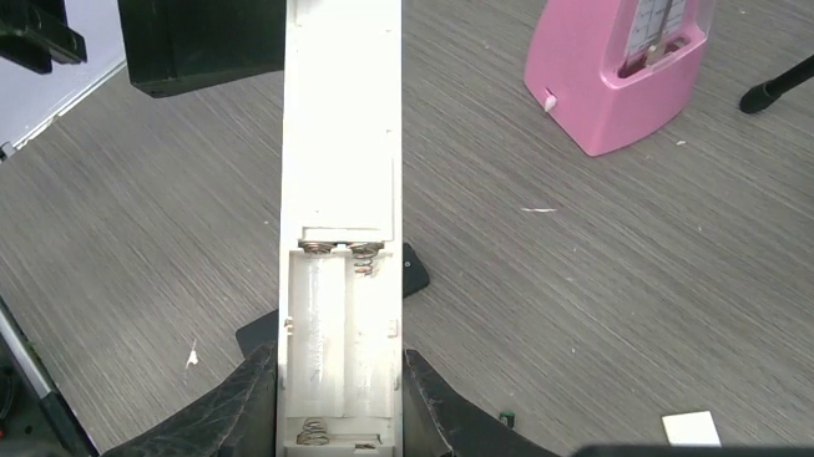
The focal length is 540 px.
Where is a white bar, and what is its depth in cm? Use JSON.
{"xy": [342, 117], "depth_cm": 13.0}
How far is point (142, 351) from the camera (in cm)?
43.5
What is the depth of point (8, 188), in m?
0.531
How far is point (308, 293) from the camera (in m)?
0.126
